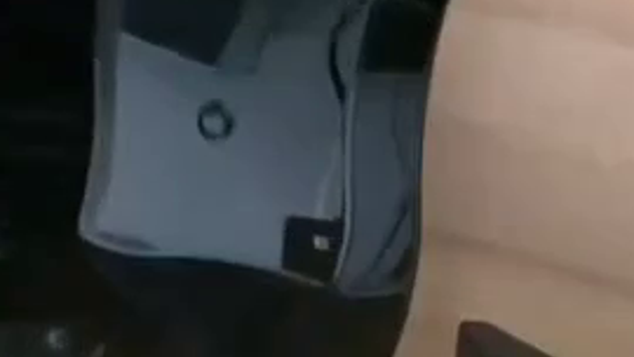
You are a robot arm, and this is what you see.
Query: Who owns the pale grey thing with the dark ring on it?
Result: Can't tell from a photo.
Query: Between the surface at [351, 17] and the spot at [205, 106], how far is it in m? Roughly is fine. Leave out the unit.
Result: 0.03
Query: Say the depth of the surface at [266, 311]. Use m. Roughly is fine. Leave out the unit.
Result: 0.13
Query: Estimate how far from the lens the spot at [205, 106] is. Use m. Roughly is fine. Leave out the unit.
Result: 0.13
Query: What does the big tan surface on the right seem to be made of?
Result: It looks like wood or cardboard, though the blur makes it hard to be certain.
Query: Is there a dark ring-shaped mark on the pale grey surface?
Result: Yes, a dark ring shows up on it.
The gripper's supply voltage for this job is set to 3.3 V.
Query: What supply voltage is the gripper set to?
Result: The gripper's supply is set to 3.3 V.
